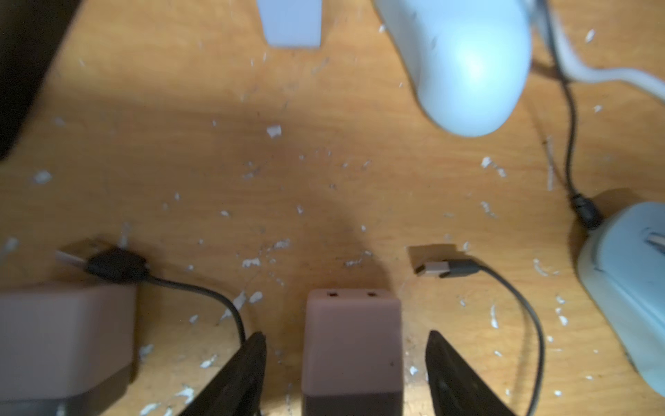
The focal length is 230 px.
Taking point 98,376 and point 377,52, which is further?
point 377,52

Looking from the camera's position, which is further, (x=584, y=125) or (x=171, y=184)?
(x=584, y=125)

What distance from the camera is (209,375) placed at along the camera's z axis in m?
0.103

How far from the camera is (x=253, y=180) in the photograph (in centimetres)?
11.1

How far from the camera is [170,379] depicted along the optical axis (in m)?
0.101

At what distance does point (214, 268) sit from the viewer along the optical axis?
4.20 inches

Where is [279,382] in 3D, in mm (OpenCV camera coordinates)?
(-28, 74, 107)

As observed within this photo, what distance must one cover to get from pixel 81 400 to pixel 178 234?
0.059 metres

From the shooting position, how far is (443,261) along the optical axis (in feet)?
0.388

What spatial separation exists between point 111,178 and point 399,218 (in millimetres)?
134

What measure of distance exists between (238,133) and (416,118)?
3.58 inches

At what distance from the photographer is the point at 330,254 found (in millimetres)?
114

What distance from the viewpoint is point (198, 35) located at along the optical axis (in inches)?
4.43

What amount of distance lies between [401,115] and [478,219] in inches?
2.59

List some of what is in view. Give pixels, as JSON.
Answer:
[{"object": "matte pink charger block", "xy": [352, 345]}]

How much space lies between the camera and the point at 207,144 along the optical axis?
0.110m

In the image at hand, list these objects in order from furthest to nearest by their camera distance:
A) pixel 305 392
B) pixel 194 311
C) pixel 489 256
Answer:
pixel 489 256 → pixel 194 311 → pixel 305 392

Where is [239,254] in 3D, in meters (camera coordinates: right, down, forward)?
(-0.047, 0.019, 0.108)
